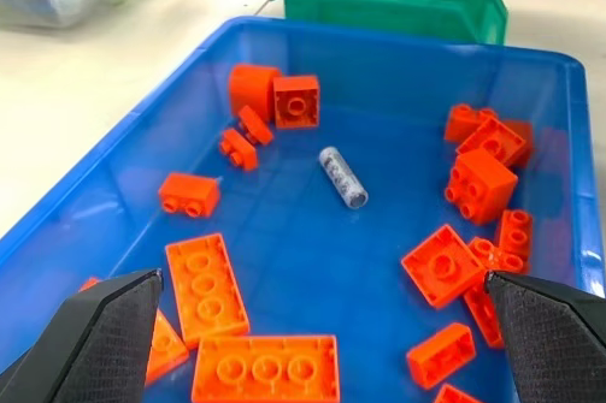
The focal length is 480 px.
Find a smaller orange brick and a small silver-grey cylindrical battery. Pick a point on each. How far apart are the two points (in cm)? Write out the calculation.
Smaller orange brick: at (439, 356), depth ≈ 20.4 cm
Small silver-grey cylindrical battery: at (334, 164), depth ≈ 28.8 cm
Offset in the image plane ≈ 10.5 cm
Depth offset = 28.8 - 20.4 = 8.4 cm
Straight-line distance = √(offset in the image plane² + depth offset²) = √(10.5² + 8.4²) = 13.4 cm
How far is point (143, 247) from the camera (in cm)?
26.1
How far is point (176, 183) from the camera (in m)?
0.275
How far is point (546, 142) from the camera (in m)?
0.265
